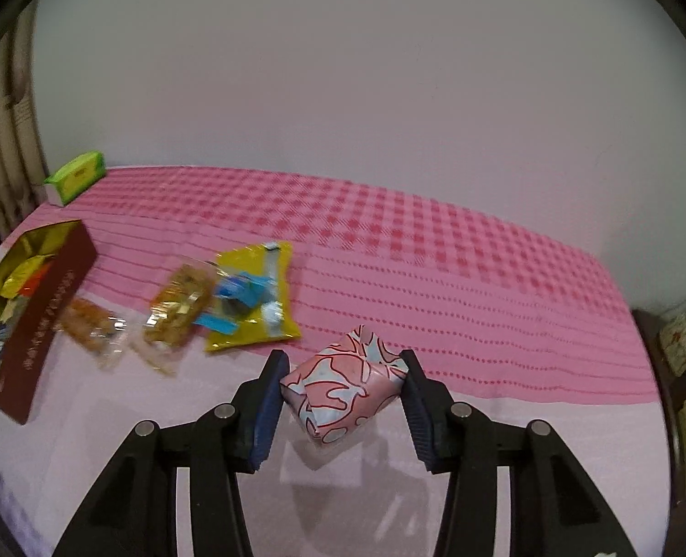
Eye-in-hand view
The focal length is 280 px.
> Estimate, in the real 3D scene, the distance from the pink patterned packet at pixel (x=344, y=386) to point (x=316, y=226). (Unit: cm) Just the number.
23.8
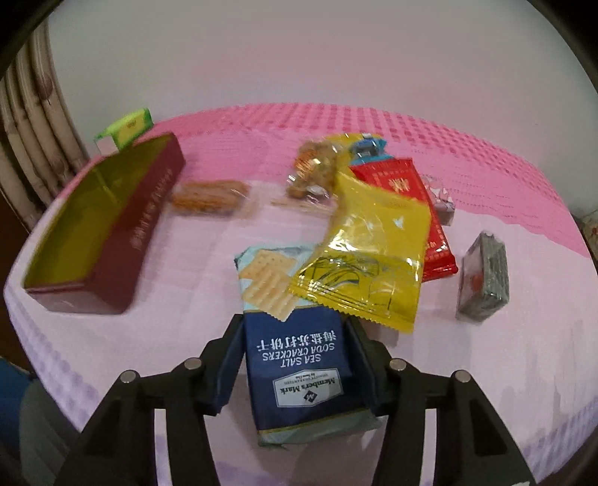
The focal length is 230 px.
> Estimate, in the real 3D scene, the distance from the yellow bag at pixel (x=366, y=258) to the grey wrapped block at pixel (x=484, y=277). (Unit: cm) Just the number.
8.5
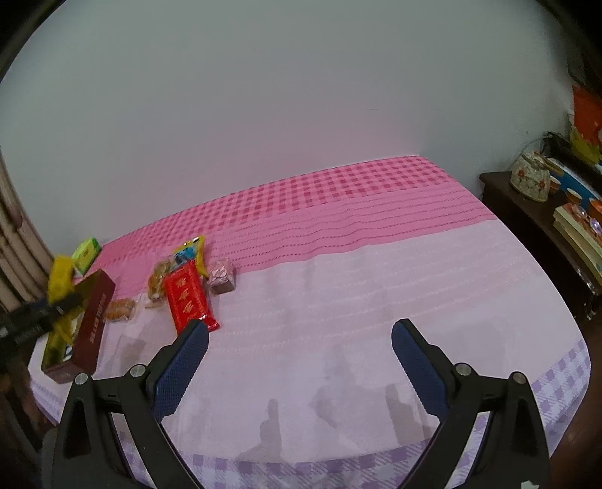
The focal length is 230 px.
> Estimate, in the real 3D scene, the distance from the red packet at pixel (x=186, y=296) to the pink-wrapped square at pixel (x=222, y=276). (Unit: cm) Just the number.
5.5
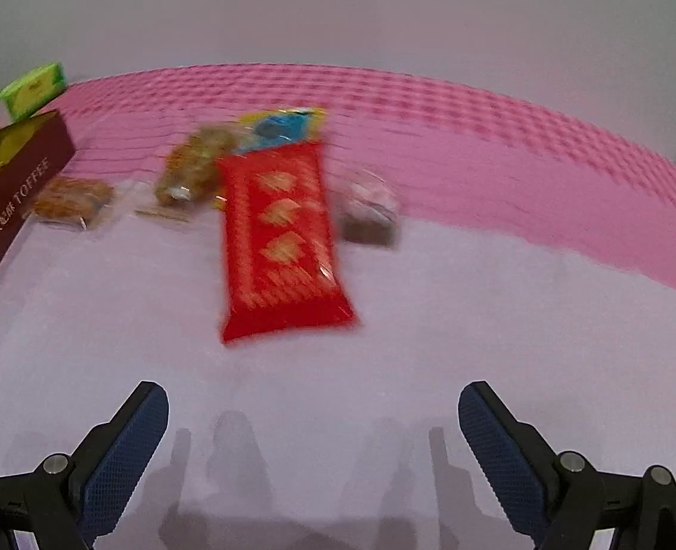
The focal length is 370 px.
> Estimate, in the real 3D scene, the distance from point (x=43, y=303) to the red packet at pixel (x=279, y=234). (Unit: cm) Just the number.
15.6
